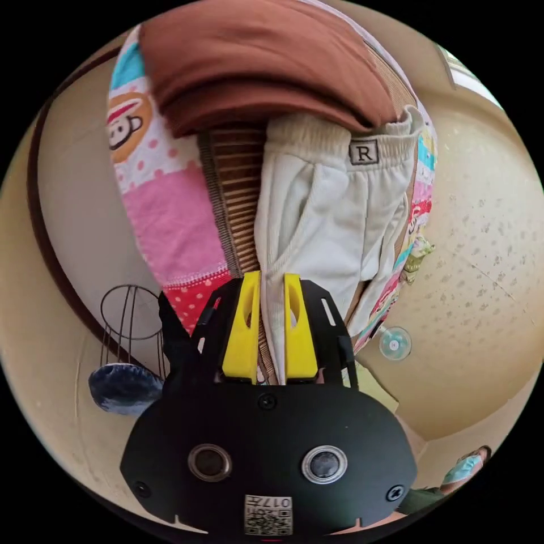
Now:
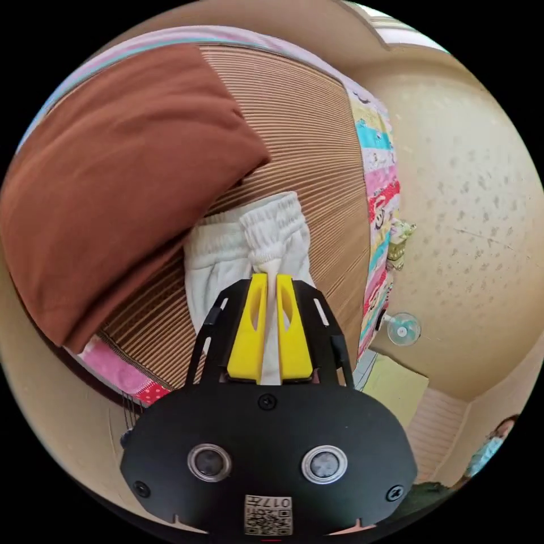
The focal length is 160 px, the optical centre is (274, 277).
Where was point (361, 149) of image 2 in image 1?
[417, 158]
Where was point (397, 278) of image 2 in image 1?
[404, 292]
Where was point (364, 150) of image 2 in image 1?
[418, 161]
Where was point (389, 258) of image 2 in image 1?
[405, 269]
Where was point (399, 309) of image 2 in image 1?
[397, 323]
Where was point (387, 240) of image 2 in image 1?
[409, 250]
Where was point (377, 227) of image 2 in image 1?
[409, 232]
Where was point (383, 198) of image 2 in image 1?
[419, 209]
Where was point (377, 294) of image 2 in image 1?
[385, 299]
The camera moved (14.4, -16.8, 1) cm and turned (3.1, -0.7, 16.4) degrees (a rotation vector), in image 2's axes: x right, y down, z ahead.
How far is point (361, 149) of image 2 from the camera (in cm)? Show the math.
Same point in image 1: (417, 158)
Lens distortion: too large to triangulate
Depth ≈ 41.4 cm
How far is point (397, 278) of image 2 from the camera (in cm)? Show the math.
Same point in image 1: (404, 292)
Lens distortion: too large to triangulate
Depth ≈ 130.0 cm
